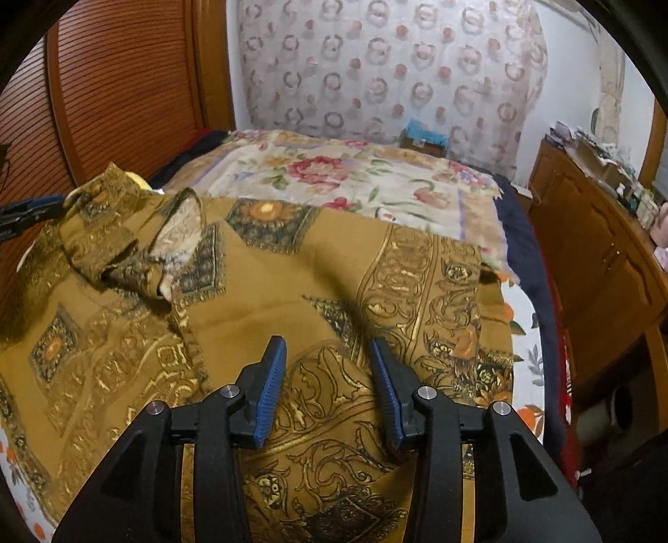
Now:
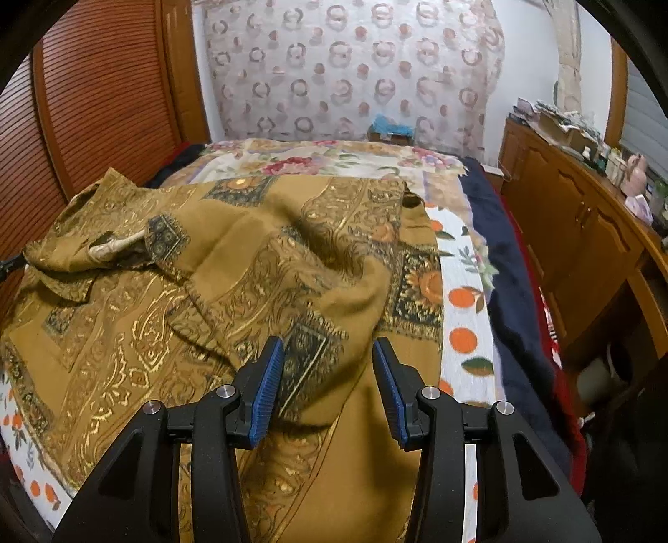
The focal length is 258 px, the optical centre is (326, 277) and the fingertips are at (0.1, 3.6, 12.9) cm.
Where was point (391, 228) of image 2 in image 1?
[474, 333]
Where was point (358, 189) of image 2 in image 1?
[429, 255]
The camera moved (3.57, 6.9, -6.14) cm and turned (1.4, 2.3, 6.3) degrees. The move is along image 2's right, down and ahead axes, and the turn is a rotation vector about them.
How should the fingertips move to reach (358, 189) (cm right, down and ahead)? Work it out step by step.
In image 1: (429, 255)
Lens distortion: small
Corrected for the turn = (429, 255) rotated by (-1.4, -2.3, -6.3) degrees = (414, 251)
Parallax in y = 251 - 189 = 62 px
Pixels from centre = 251 - 277 = -26 px
Depth = (focal length · move down - pixels from centre · move ahead) / parallax = (258 · 6.9 - (-26) · (-6.14)) / 62 = (1780.2 - 159.64) / 62 = 1620.56 / 62 = 26.1 cm
Right of the camera ≈ 3.4 cm
Down from the camera ≈ -9.3 cm
Offset = (right, down, depth) - fingertips = (3.4, -9.3, 26.1) - (0.1, 3.6, 12.9) = (3.3, -12.9, 13.2) cm
Between the fingers? no
